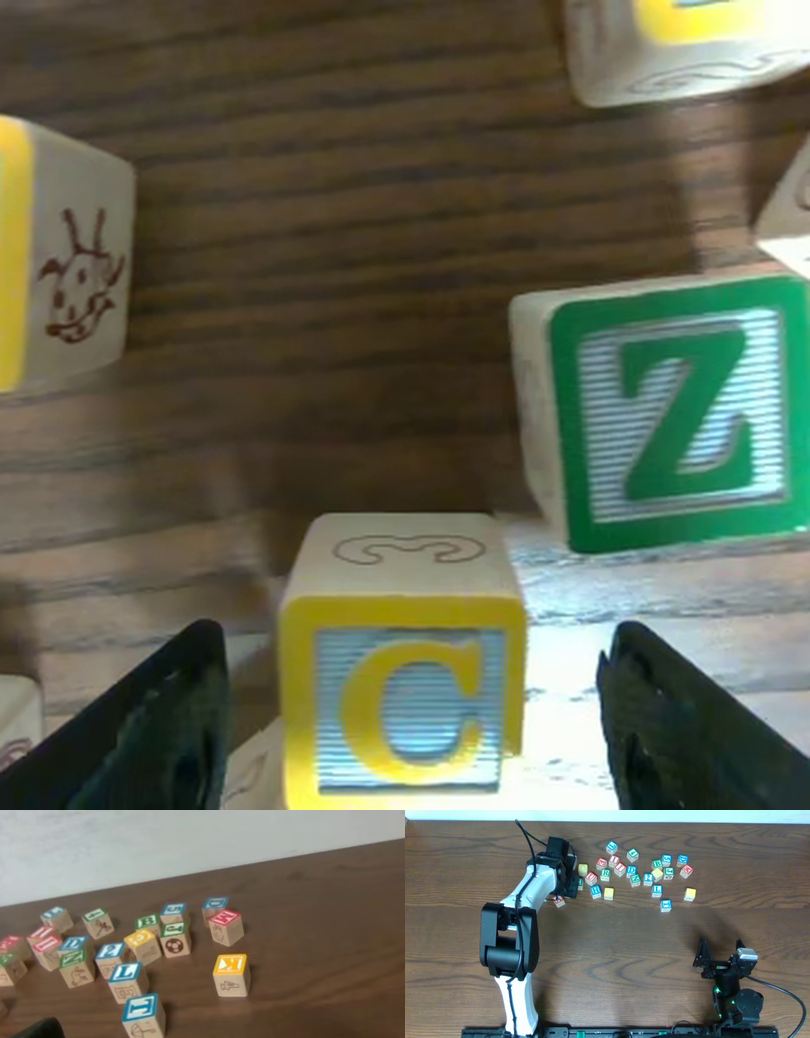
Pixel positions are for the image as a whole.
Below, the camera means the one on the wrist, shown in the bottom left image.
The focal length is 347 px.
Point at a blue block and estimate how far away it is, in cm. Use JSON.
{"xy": [142, 1013], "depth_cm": 30.3}
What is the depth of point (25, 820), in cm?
56.9
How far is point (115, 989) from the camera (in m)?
0.35
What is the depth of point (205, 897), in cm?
53.7
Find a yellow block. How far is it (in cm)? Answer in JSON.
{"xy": [230, 974], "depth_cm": 33.0}
